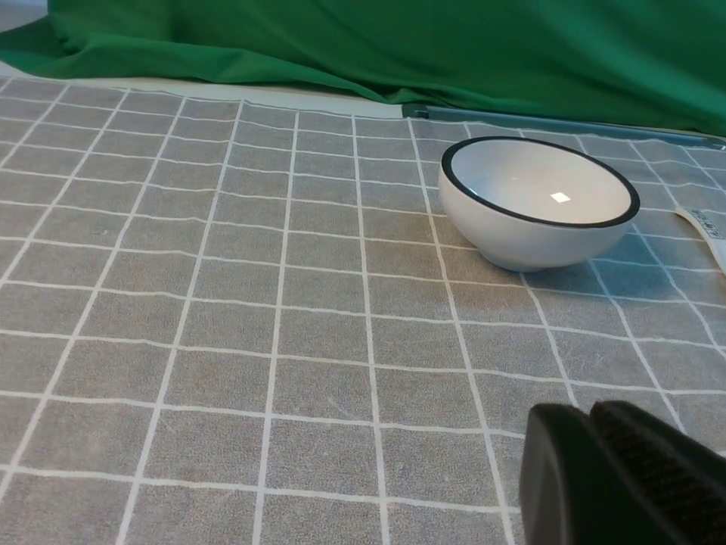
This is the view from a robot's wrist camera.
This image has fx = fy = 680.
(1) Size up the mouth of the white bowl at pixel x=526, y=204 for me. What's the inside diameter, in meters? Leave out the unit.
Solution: 0.102
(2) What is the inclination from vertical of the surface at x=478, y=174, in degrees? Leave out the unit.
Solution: 38
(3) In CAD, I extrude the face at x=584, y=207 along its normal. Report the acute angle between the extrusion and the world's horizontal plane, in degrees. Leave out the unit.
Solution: 49
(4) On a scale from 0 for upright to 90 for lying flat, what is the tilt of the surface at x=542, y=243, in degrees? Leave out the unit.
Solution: 23
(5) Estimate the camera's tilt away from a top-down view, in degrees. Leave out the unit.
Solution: 56
